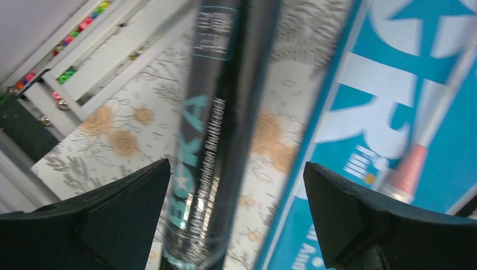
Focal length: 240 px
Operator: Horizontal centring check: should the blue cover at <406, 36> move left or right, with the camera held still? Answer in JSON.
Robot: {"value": "left"}
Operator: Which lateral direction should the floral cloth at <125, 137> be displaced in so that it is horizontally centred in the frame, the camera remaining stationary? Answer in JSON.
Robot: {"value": "right"}
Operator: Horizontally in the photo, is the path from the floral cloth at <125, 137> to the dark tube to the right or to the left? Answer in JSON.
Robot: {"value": "right"}
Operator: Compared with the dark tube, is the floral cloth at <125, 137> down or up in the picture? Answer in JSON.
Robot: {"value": "down"}
